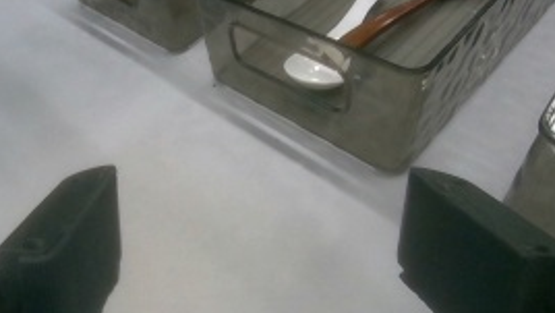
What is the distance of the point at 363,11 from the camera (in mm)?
331

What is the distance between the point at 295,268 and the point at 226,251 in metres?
0.037

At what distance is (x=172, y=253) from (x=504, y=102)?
21.5cm

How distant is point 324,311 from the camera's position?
214mm

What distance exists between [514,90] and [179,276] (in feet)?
0.751

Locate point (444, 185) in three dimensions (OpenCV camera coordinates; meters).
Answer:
(0.032, 0.006, 0.093)

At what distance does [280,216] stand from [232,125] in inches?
3.00

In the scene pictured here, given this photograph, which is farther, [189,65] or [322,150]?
[189,65]

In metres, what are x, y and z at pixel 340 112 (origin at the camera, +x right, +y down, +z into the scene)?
(0.033, -0.023, 0.249)

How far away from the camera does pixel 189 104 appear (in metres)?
0.310

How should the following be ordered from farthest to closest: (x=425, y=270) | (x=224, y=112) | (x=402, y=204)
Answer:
1. (x=224, y=112)
2. (x=402, y=204)
3. (x=425, y=270)

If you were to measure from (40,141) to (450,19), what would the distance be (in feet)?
1.001

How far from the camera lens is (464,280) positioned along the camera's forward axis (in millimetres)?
84

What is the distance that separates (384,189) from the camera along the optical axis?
0.255 meters

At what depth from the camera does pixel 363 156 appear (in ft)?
0.860

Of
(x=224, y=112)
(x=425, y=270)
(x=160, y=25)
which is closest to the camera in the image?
(x=425, y=270)

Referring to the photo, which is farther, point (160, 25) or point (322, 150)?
point (160, 25)

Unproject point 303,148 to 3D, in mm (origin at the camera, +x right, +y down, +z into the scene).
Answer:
(15, -5, 278)

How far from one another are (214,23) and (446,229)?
0.218 m

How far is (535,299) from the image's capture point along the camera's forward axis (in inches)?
2.86

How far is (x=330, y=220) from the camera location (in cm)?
24.5

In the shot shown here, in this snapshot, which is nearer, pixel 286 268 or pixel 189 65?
pixel 286 268

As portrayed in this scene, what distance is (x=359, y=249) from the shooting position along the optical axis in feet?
0.767
